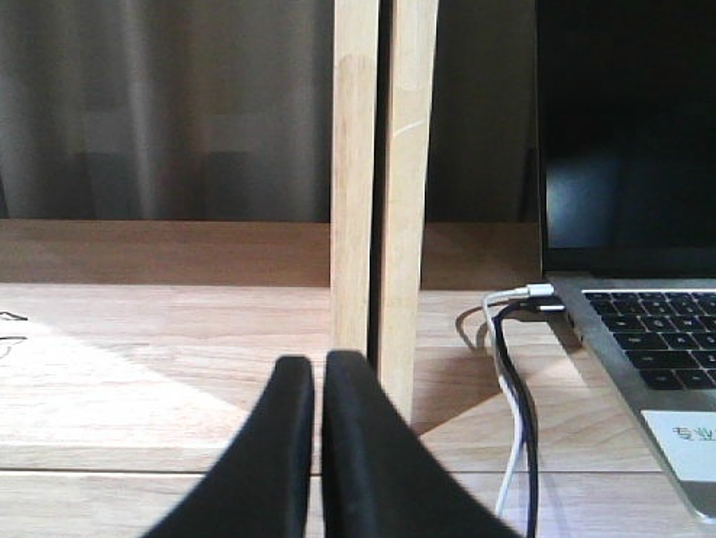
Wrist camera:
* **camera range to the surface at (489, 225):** 0.670 meters
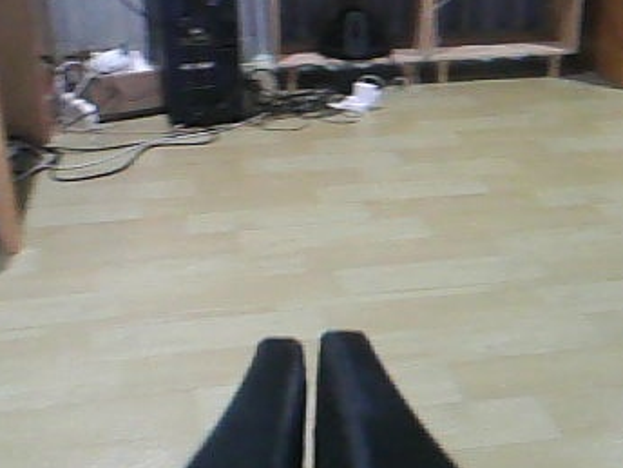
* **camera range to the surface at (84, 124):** 3.059 meters
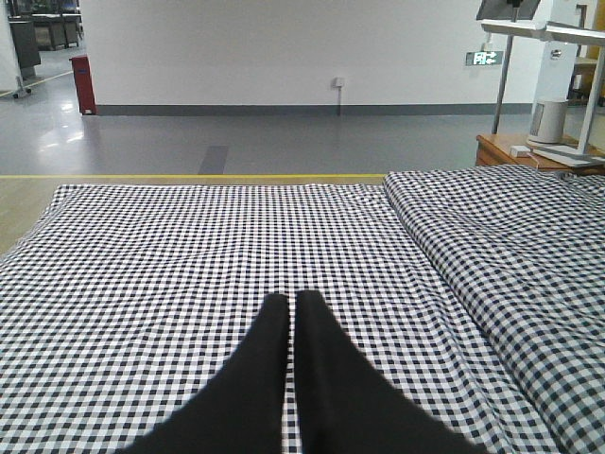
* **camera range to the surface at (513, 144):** 1.946 meters
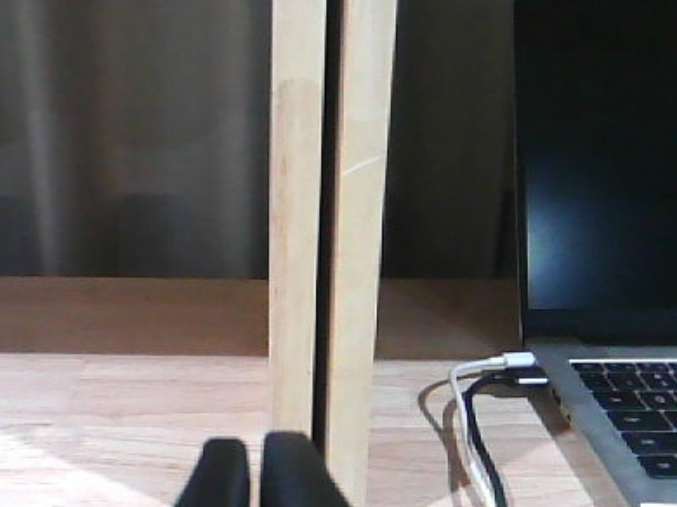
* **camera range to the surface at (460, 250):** 0.745 meters
